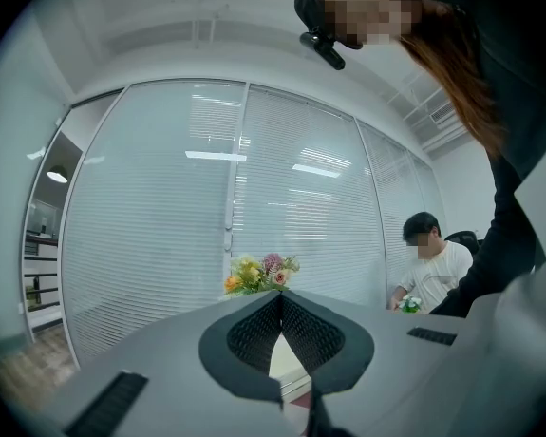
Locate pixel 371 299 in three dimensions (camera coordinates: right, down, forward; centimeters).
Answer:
(67.0, 55.4, 77.5)

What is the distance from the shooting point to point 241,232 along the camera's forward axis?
677 millimetres

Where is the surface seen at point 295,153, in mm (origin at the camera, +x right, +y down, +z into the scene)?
(142, -413, 857)

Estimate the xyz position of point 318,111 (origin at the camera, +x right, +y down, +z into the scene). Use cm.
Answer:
(37.8, -91.0, 102.4)

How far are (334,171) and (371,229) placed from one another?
485 mm

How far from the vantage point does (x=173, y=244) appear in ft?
1.921

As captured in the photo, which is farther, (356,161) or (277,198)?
(356,161)

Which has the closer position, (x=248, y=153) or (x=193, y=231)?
(x=193, y=231)

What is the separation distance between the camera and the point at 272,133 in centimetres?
84.9

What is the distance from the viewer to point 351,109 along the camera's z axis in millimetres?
1161

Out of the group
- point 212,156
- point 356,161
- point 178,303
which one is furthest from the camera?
point 356,161

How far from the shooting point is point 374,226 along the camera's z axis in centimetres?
89.9

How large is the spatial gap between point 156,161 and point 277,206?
0.717 m

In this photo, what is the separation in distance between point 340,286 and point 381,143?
4.789 ft

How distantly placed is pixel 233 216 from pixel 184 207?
0.789ft

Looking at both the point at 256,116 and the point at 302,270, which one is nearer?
the point at 302,270

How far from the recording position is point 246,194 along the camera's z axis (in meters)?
0.723

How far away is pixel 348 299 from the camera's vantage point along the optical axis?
0.735 metres

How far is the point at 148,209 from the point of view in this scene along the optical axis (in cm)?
58.3

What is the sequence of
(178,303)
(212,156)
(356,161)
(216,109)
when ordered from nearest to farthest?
(178,303) < (212,156) < (216,109) < (356,161)

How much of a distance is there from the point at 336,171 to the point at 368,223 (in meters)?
0.431

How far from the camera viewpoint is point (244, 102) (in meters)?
0.843

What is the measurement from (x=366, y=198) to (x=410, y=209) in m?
0.711
